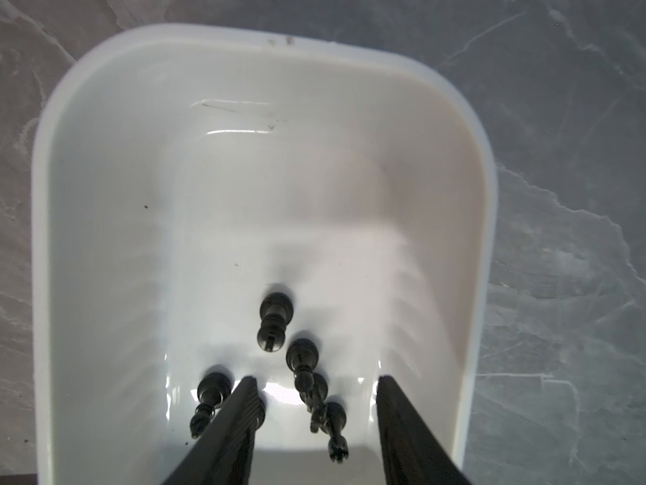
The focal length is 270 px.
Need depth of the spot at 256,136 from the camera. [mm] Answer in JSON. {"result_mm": 150}
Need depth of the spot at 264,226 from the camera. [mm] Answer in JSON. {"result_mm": 159}
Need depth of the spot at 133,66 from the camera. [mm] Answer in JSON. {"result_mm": 89}
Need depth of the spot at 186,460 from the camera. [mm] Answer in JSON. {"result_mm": 62}
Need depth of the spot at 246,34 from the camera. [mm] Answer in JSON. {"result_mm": 89}
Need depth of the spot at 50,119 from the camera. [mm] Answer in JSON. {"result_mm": 85}
